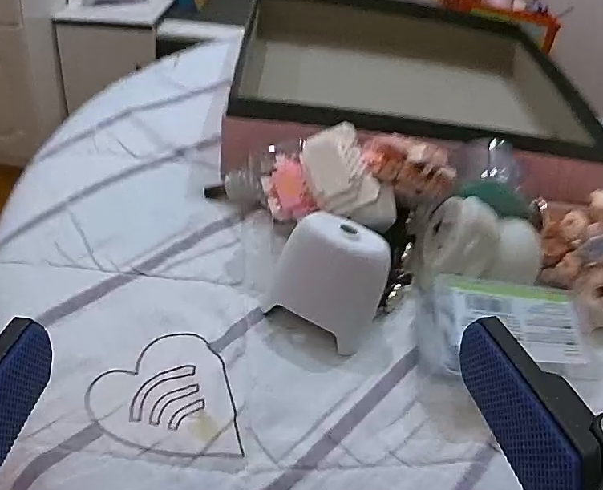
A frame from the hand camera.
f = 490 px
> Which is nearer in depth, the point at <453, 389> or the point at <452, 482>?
The point at <452, 482>.
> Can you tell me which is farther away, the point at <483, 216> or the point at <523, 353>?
The point at <483, 216>.
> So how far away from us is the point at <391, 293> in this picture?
Around 248 mm.
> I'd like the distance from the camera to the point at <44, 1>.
Around 1020 mm.
